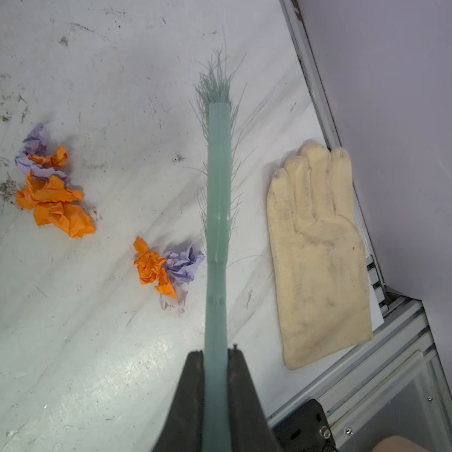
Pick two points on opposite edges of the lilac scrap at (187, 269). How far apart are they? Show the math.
True size ≈ 3.2 cm
Edge pixels: (182, 252), (191, 281)
Apparent size = √((191 - 182)² + (281 - 252)²) = 30 px
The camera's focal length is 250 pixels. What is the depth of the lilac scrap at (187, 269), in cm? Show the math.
Depth = focal length × true size / apparent size = 250 × 3.2 / 30 = 26.7 cm
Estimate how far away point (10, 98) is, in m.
0.226
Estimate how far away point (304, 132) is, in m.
0.324
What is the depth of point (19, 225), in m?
0.227
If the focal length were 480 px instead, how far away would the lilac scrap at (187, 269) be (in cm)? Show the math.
Depth = focal length × true size / apparent size = 480 × 3.2 / 30 = 51.2 cm
